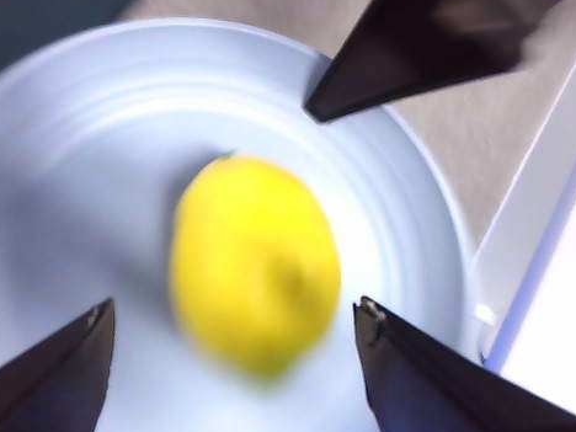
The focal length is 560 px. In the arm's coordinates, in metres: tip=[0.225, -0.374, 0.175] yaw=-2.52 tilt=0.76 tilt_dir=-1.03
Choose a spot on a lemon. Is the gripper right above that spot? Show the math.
Lemon: pixel (254, 251)
Going straight down, the gripper lands at: (214, 381)
Gap right in the image ≈ 0.010 m
Gap up in the image ≈ 0.037 m
Image right, in the arm's axes = (cos(yaw), sin(yaw)) = (cos(-2.52), sin(-2.52)) = (-0.813, -0.582)
Image up, in the arm's axes = (-sin(yaw), cos(yaw)) = (0.582, -0.813)
Move = gap right * image right + gap up * image up = 0.010 * (-0.813, -0.582) + 0.037 * (0.582, -0.813) = (0.013, -0.036) m
Target = tip + move = (0.225, -0.374) + (0.013, -0.036) = (0.238, -0.410) m
Length of the move = sqrt(0.013^2 + (-0.036)^2) = 0.038 m
Lined up (within 0.02 m)? 0.038 >= 0.02, so no
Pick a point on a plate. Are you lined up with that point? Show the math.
Plate: pixel (32, 214)
Going straight down, the gripper lands at: (214, 381)
Gap right in the image ≈ -0.075 m
Gap up in the image ≈ 0.055 m
Image right, in the arm's axes = (cos(yaw), sin(yaw)) = (cos(-2.52), sin(-2.52)) = (-0.813, -0.582)
Image up, in the arm's axes = (-sin(yaw), cos(yaw)) = (0.582, -0.813)
Move = gap right * image right + gap up * image up = -0.075 * (-0.813, -0.582) + 0.055 * (0.582, -0.813) = (0.093, -0.001) m
Target = tip + move = (0.225, -0.374) + (0.093, -0.001) = (0.318, -0.375) m
Length of the move = sqrt(0.093^2 + (-0.001)^2) = 0.093 m
Lined up (within 0.02 m)? 0.093 >= 0.02, so no
